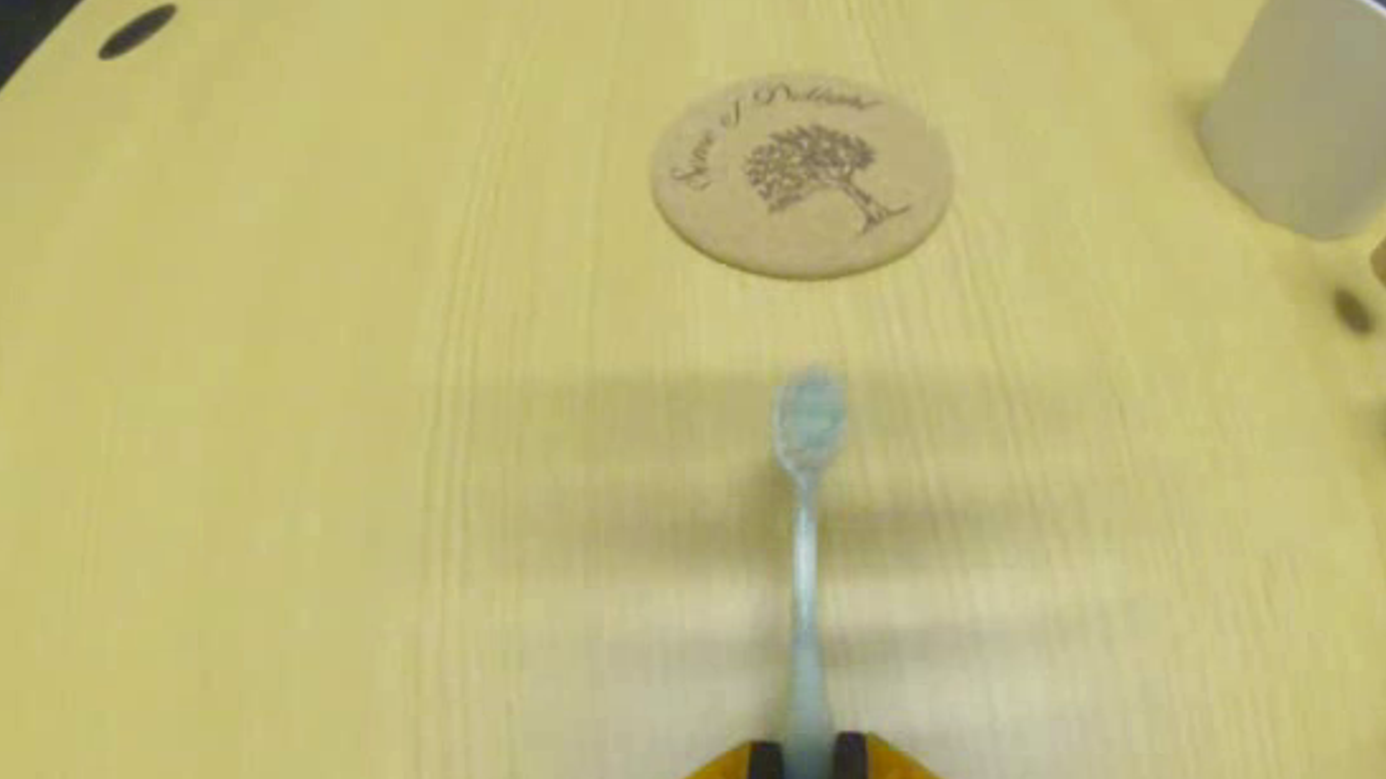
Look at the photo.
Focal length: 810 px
width of the coaster seen at (800, 173) more than 7 cm? Yes or no?
Answer: Yes.
In the camera view, which way is the coaster seen at (800, 173) from the white cup: left or right?
Answer: Left.
